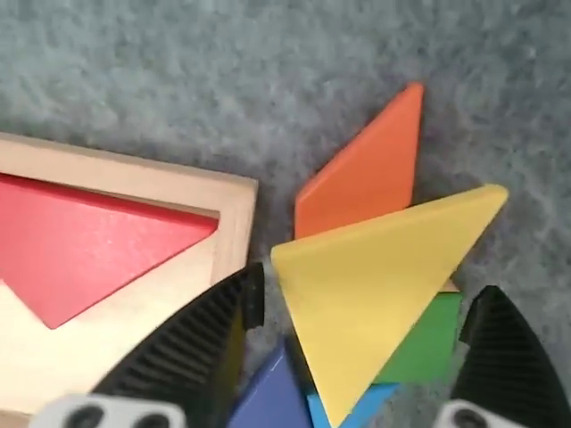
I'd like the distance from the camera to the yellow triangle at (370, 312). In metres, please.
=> 0.123 m.
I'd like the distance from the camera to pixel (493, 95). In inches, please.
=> 4.7 in.
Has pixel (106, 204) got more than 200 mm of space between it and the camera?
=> No.
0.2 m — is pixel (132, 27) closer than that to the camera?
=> Yes.
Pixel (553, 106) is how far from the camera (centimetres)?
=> 12.1 cm.
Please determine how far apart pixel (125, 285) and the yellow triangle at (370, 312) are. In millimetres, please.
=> 80 mm.
